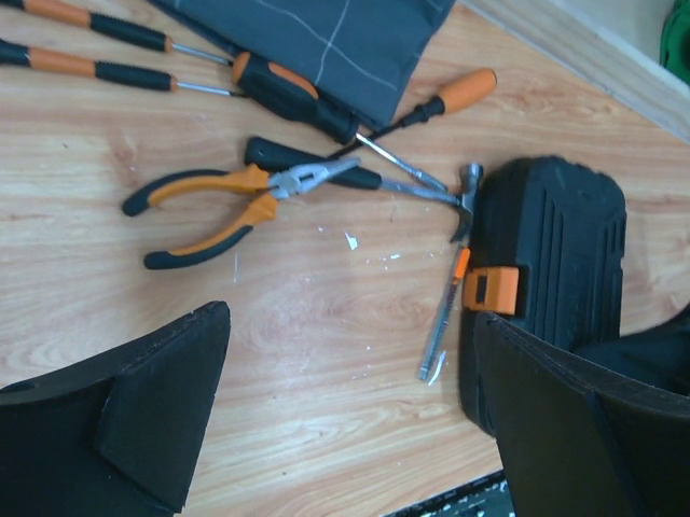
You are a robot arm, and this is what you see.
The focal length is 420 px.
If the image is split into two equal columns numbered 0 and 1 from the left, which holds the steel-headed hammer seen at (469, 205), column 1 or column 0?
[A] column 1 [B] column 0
A

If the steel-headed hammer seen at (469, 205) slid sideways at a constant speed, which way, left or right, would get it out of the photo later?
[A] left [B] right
A

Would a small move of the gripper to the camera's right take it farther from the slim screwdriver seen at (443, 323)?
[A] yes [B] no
B

